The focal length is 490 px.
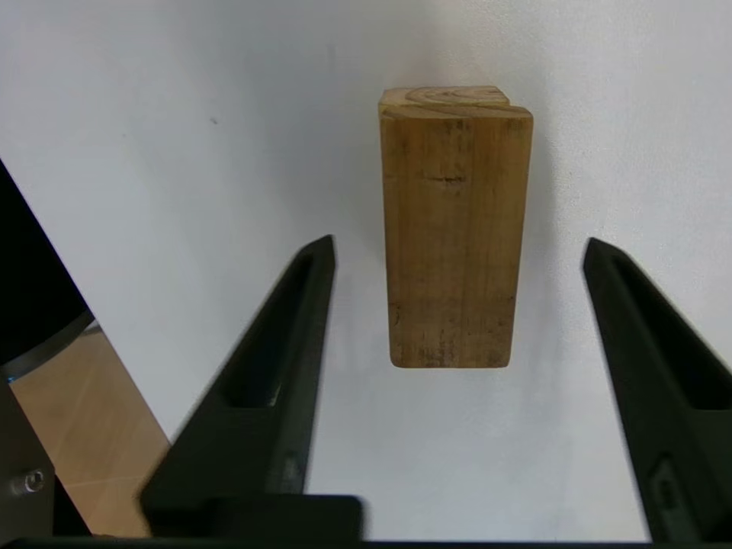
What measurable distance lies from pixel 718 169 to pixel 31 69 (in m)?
0.23

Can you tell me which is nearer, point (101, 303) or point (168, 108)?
point (168, 108)

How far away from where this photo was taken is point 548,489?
24.6 centimetres

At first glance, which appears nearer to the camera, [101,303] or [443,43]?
[443,43]

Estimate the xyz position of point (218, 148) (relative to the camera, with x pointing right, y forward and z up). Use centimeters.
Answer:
(-4.9, 17.1, 4.2)

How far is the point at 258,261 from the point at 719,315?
0.628ft

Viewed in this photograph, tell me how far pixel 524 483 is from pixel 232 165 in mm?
205

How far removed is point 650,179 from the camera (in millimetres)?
169

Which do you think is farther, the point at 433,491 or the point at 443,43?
the point at 433,491

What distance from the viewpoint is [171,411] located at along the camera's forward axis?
0.22m

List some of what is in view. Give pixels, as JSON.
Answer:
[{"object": "wooden block", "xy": [450, 229]}]

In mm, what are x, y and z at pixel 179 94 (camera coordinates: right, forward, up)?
(-59, 164, 58)

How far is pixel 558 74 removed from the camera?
0.15 metres

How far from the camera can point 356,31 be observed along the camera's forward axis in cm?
15.2

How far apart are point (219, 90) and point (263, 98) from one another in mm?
14

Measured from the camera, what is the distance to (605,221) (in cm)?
17.7

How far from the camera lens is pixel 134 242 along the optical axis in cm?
19.1

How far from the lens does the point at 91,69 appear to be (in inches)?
6.44
